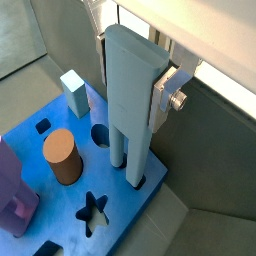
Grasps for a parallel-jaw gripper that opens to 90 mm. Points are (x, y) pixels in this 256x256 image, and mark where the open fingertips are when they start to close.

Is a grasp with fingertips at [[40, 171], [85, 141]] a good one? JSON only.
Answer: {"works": true}

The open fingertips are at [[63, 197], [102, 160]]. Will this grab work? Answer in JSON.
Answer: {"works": false, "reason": "slips"}

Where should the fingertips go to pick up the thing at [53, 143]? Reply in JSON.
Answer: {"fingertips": [[44, 176], [84, 146]]}

